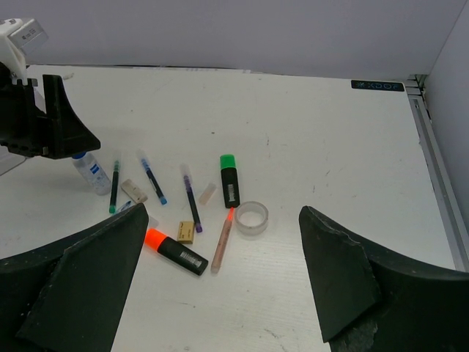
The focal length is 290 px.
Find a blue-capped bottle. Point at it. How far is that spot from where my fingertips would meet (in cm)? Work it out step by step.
Where the fingertips would meet: pixel (222, 212), depth ≈ 14.9 cm
Blue-capped bottle: pixel (85, 163), depth ≈ 43.8 cm
Ahead = object depth - fingertip depth = 43.8 - 14.9 = 28.9 cm
Right of the fingertips ≈ -22.3 cm
Down from the fingertips ≈ -4.3 cm
Distance = sqrt(ahead^2 + right^2 + down^2) = sqrt(28.9^2 + (-22.3)^2 + (-4.3)^2) = 36.8 cm
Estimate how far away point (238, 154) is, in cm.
53.3
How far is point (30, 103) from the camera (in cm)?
33.1
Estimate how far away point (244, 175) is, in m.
0.501
